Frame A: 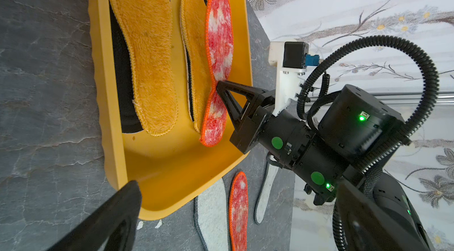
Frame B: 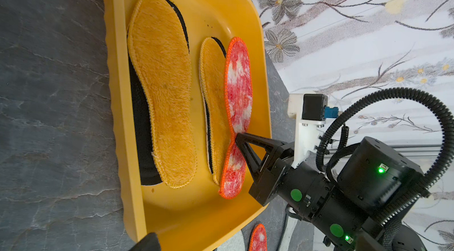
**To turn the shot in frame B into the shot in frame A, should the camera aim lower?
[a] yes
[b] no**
[a] yes

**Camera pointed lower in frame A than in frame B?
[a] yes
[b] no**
[a] yes

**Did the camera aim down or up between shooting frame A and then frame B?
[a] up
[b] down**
[a] up

